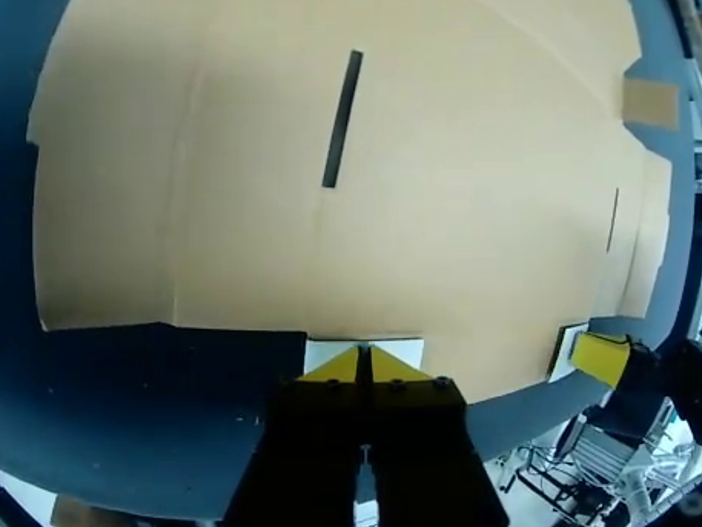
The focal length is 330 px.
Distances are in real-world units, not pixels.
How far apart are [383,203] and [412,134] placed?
0.087ft

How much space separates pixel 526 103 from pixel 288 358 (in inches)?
5.81

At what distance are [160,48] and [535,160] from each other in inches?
6.17

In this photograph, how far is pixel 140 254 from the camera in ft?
0.261

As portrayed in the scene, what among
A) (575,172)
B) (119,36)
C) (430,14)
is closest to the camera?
(119,36)

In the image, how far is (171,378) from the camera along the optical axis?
0.090m

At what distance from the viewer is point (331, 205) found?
98mm

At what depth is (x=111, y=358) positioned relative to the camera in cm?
8.1

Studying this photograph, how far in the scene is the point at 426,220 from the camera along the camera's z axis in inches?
4.40

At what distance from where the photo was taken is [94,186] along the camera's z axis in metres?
0.070

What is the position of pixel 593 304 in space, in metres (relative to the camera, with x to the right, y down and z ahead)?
(0.165, 0.033, 0.175)

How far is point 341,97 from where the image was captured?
9.3 centimetres

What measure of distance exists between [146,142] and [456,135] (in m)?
0.105

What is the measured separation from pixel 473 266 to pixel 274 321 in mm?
79

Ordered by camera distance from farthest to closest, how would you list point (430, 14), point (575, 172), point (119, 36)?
point (575, 172) > point (430, 14) > point (119, 36)

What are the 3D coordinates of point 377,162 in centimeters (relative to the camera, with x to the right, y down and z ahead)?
(0.8, -3.3, 10.1)

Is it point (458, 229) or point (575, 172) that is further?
point (575, 172)

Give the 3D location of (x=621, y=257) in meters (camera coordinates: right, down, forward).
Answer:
(0.205, 0.001, 0.184)

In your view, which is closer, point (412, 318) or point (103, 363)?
point (103, 363)

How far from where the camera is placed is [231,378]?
98mm

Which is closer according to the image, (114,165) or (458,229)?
(114,165)

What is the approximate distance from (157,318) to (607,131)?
10.35 inches

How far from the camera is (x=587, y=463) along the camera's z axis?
112.6 centimetres
